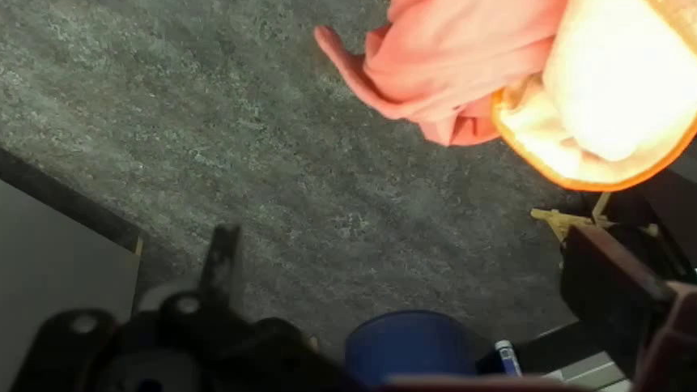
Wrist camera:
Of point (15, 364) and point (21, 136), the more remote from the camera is point (21, 136).
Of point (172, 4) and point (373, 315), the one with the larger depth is point (373, 315).
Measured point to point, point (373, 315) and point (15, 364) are 1.4 meters apart.
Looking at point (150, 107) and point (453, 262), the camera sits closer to point (150, 107).
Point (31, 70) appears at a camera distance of 1.4 meters.
